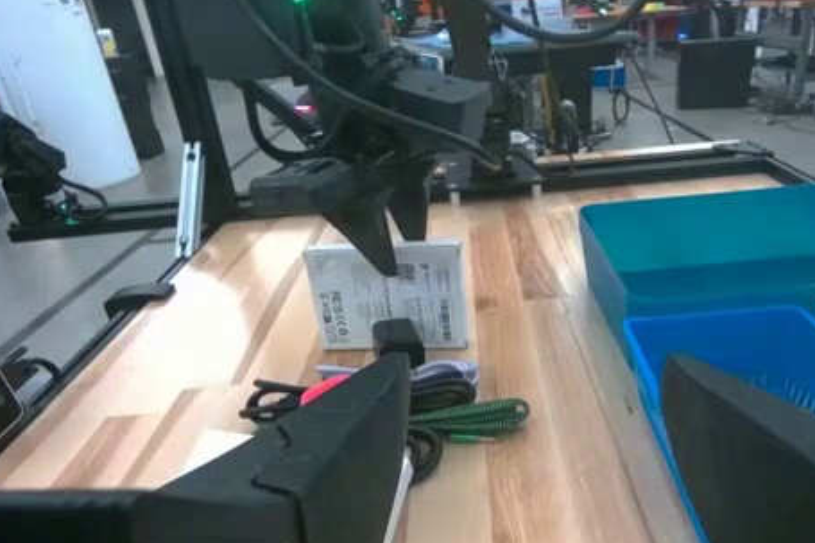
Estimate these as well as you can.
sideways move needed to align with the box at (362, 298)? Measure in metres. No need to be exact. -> left: 0.10 m
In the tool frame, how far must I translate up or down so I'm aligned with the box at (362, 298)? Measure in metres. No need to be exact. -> down: 0.12 m
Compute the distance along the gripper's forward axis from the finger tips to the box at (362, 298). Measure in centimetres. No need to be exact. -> approximately 31 cm
